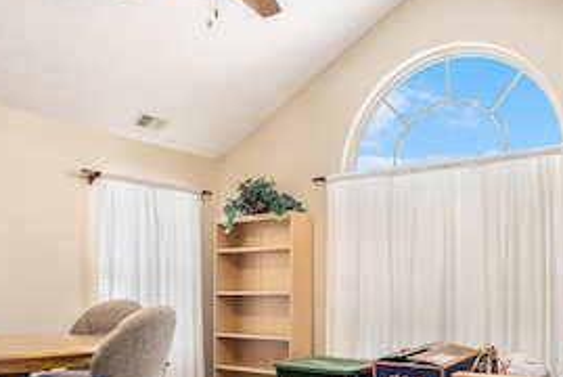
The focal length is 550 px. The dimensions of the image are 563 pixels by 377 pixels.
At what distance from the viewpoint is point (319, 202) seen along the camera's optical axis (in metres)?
4.69

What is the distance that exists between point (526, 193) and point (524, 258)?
1.40 ft

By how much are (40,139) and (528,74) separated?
11.3 feet

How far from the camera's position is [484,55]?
406 cm

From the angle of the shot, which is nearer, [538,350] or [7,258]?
[538,350]

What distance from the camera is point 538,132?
371 centimetres

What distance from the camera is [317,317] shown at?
4.49 meters

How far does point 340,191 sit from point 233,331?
1.61 meters

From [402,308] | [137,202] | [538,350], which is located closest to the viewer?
[538,350]

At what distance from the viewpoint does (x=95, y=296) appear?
171 inches

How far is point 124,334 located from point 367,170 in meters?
2.57

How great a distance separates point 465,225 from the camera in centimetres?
376

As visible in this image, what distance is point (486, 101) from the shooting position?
4.02 meters

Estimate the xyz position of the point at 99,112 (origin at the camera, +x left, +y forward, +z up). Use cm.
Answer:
(131, 446, 51)

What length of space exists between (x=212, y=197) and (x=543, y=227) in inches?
120

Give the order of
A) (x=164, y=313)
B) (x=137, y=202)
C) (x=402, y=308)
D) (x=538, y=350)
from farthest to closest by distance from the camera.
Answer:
(x=137, y=202), (x=402, y=308), (x=538, y=350), (x=164, y=313)

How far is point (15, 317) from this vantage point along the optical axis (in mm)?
3924

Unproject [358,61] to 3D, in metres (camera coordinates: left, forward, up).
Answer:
(-0.66, 4.70, 0.98)

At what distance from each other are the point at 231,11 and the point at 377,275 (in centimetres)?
208

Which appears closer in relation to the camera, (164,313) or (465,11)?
(164,313)

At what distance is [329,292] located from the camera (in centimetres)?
434

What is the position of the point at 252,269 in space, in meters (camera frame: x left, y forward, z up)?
(0.24, 4.95, -0.75)

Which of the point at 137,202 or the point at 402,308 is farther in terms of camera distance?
the point at 137,202
